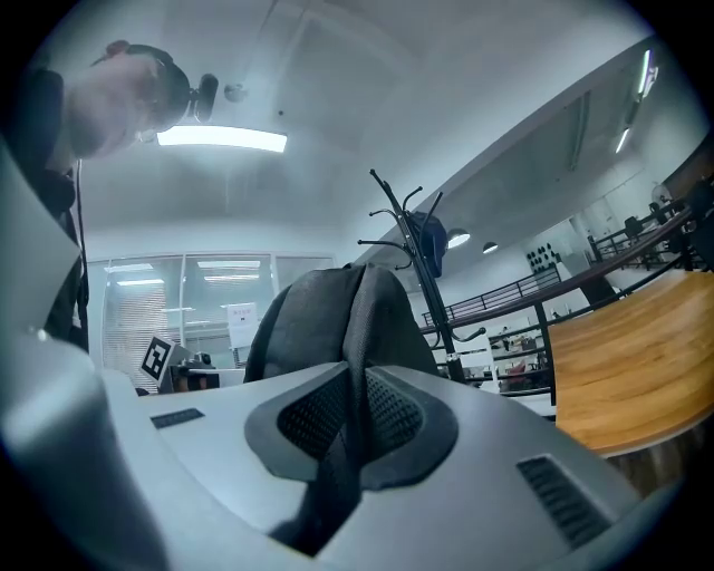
[INFO] depth at the spot at pixel (324, 161): 2.1 m
[INFO] greater camera distance (the spot at pixel (446, 294), the spot at pixel (273, 261)): the spot at pixel (446, 294)
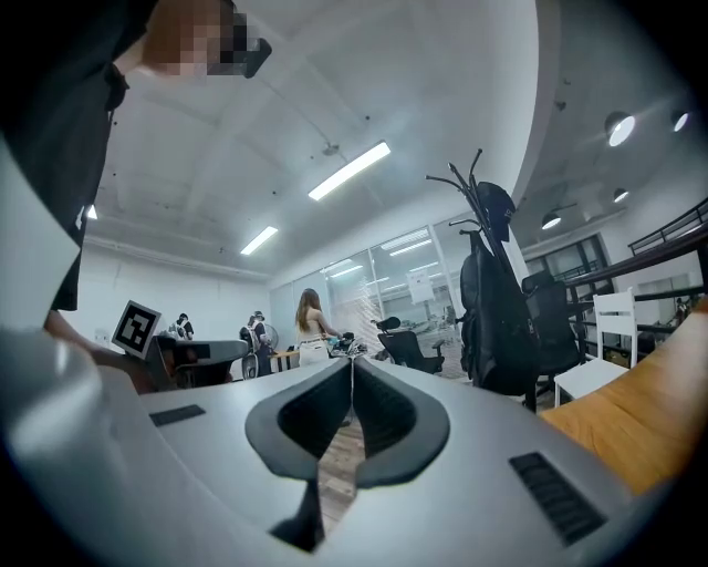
[INFO] depth at the spot at pixel (489, 278): 0.5 m
[INFO] greater camera distance (the spot at pixel (342, 127), the spot at pixel (334, 300)): the spot at pixel (334, 300)
